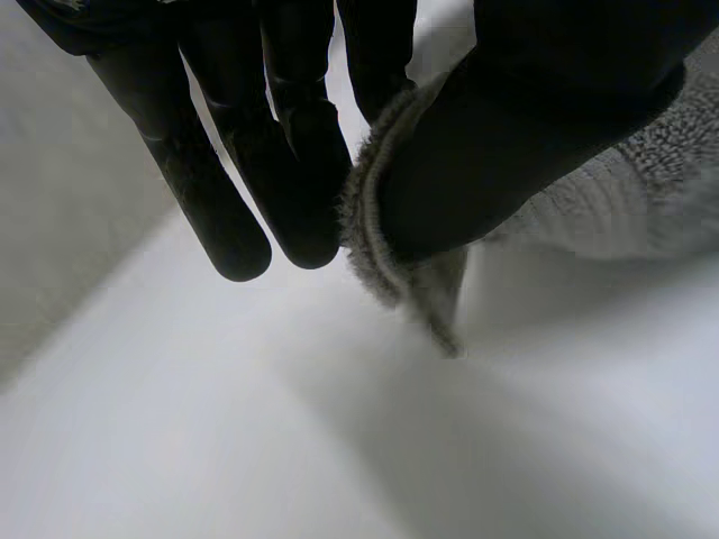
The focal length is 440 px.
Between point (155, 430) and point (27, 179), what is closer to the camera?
point (155, 430)

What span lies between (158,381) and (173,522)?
135 millimetres

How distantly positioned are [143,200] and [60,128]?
5.01 inches

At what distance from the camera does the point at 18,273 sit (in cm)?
55.4

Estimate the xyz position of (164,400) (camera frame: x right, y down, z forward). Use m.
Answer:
(-0.152, 0.099, 0.340)

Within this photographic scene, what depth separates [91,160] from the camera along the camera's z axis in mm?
569

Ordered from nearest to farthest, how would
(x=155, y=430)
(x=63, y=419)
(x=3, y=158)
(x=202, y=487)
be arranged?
(x=202, y=487) → (x=155, y=430) → (x=63, y=419) → (x=3, y=158)

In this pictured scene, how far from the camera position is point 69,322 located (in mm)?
580

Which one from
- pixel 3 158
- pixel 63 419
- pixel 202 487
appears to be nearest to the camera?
pixel 202 487

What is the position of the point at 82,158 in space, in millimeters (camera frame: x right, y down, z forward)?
(-358, -148, 563)

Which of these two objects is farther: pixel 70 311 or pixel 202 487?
pixel 70 311

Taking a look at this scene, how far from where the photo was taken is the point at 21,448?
42.8 centimetres

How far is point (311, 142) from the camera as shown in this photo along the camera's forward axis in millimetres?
143

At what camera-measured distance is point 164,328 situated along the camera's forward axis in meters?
0.417

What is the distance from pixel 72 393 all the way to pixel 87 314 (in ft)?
0.490

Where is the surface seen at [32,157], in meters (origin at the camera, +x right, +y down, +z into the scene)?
(-0.401, -0.141, 0.533)

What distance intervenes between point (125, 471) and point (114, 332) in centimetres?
20.8

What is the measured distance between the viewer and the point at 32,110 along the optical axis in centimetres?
52.2

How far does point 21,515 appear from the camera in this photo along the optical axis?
1.151 feet

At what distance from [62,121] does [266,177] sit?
556 mm

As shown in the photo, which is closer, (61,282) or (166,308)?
(166,308)

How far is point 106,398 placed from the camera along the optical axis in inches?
15.54

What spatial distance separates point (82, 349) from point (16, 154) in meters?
0.251
